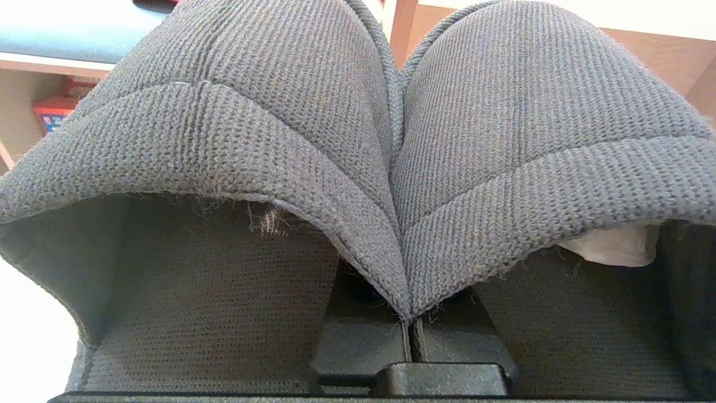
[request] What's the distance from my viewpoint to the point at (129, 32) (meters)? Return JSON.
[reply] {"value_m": 0.653}
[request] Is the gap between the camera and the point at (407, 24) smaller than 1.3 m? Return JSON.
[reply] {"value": true}
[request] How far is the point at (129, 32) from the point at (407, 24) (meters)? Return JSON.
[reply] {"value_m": 0.507}
